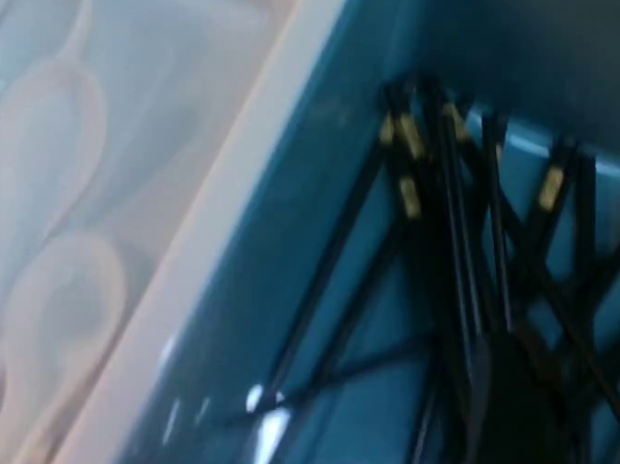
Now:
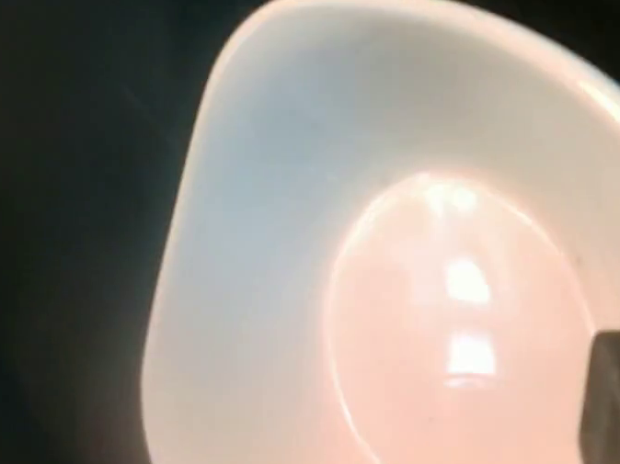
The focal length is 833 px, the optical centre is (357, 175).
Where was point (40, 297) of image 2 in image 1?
out of view
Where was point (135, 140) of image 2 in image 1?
out of view
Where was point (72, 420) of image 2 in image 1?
out of view
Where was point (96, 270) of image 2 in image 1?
out of view
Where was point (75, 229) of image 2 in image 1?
out of view
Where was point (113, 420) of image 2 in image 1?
out of view
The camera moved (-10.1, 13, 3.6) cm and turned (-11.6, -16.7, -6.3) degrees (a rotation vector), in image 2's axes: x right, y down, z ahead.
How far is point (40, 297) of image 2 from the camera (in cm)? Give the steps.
Match in image 1: out of view, so can't triangulate
Estimated depth ≈ 29.1 cm
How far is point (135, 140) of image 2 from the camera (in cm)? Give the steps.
Match in image 1: out of view, so can't triangulate
Estimated depth ≈ 29.4 cm
